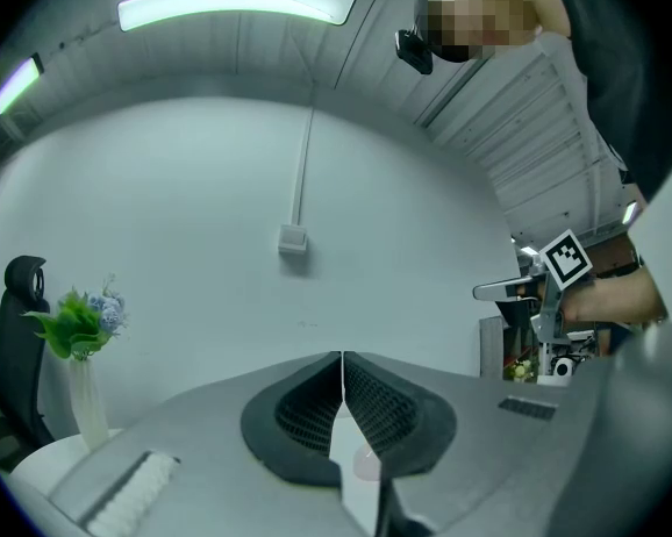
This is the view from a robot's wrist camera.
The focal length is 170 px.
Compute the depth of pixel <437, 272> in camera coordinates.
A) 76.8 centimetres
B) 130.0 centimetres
A

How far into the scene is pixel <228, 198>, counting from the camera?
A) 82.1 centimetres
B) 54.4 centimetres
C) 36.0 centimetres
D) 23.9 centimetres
B

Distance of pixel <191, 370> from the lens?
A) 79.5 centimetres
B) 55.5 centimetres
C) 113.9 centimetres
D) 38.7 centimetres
D

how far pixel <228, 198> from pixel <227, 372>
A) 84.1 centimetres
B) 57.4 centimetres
B

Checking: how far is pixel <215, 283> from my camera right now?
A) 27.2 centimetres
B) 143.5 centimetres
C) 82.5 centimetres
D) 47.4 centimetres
D

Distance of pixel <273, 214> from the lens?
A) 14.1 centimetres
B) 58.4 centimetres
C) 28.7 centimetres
B

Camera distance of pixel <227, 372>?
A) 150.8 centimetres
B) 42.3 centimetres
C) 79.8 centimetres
B

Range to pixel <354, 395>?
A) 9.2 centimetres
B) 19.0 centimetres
A

